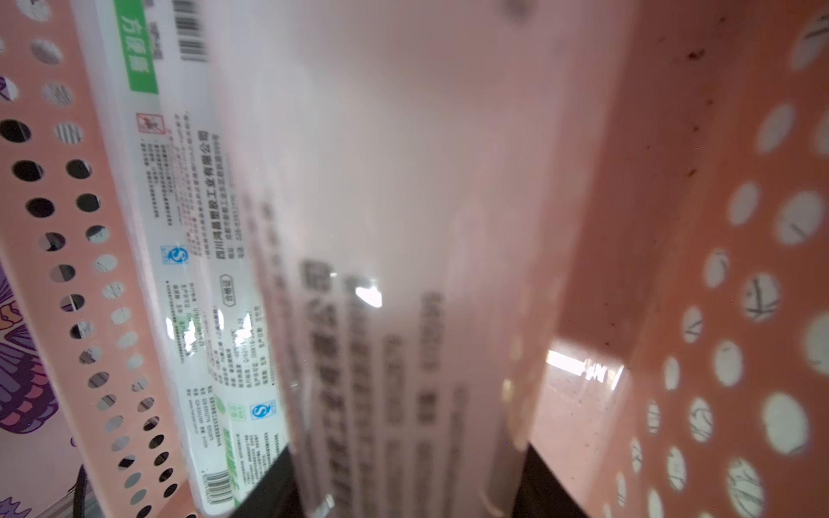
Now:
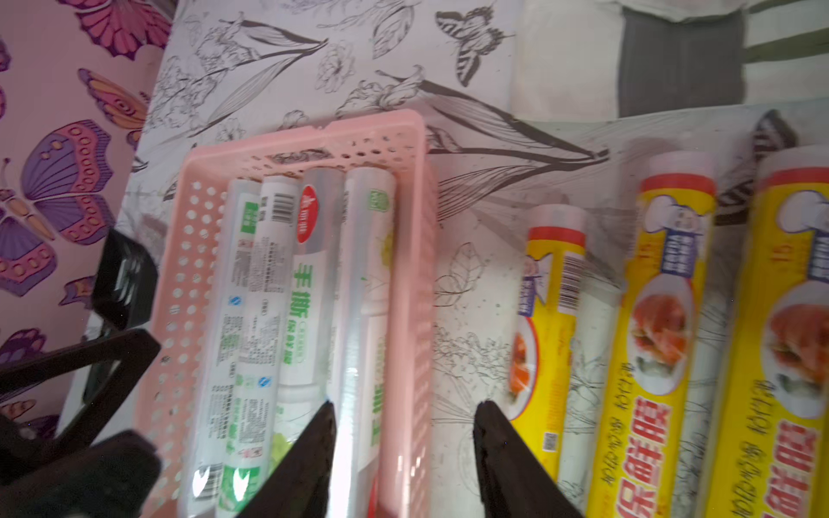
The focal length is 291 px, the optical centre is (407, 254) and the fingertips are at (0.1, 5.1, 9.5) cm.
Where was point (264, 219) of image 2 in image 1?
[163, 52]
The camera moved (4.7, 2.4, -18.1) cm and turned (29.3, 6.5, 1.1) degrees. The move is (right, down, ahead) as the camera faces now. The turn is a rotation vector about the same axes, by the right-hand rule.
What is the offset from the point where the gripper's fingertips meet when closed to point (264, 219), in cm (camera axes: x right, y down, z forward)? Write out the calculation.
In image 1: (163, 52)
Lens distortion: small
With the camera's turn undone = (163, 52) rotated by (-29.3, -6.5, -1.1) degrees = (153, 221)
Shift in x = 153 - 264 = -111 px
Pixels from centre = 153 - 407 = -254 px
Depth = (focal length × move right - pixels from centre × move ahead) / shift = (291 × 4.7 - (-254) × (-18.1)) / (-111) = (1367.7 - 4597.4) / (-111) = -3229.7 / (-111) = 29.1 cm
Right of the camera ≈ -14.3 cm
Down from the camera ≈ -3.3 cm
From the fingertips = (right, down, depth) - fingertips = (-14.3, -3.3, 29.1) - (0.1, 5.1, 9.5) = (-14.4, -8.4, 19.6) cm
Between the fingers? no
